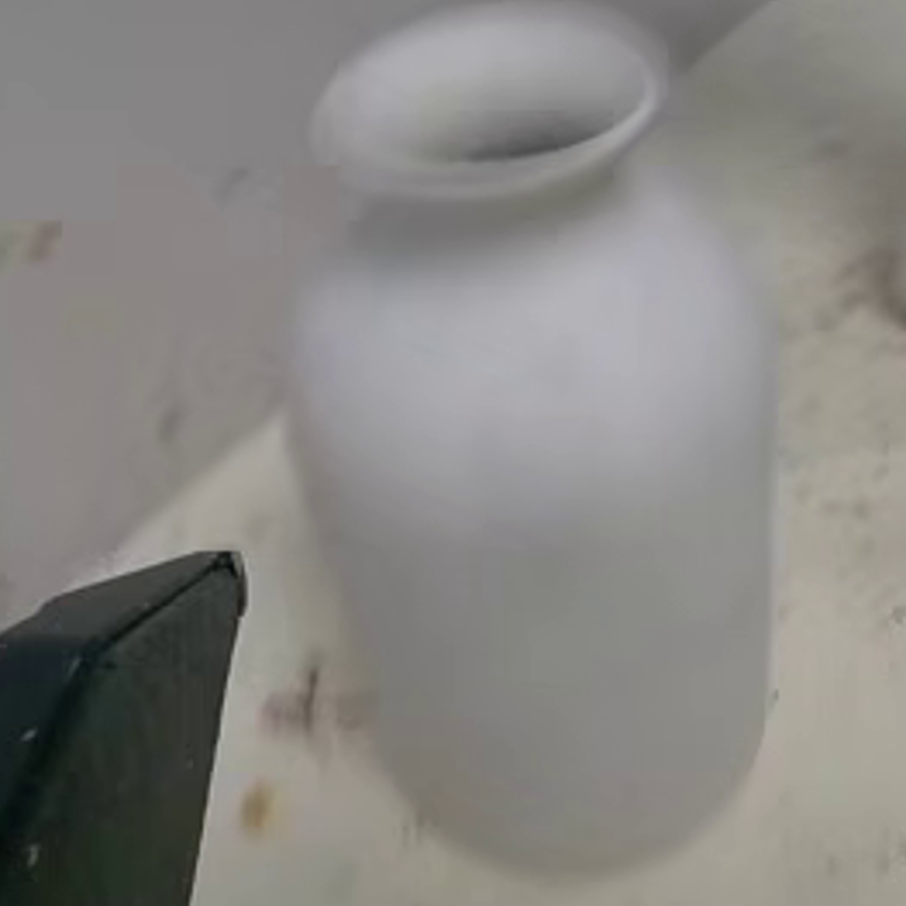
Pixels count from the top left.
width across the bottle vase	7.0 cm
the bottle vase distance to camera	17.6 cm
